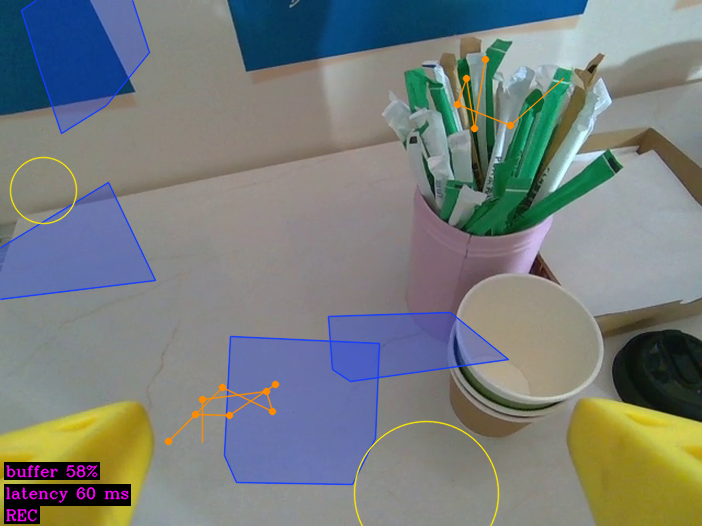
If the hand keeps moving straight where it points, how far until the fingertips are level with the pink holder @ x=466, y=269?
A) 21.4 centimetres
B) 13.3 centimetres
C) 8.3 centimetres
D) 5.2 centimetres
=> A)
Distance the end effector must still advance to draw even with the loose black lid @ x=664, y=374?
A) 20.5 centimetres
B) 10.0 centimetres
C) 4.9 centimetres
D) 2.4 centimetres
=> A)
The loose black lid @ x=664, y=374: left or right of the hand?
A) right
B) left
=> A)
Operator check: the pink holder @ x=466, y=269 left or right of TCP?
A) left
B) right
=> B)
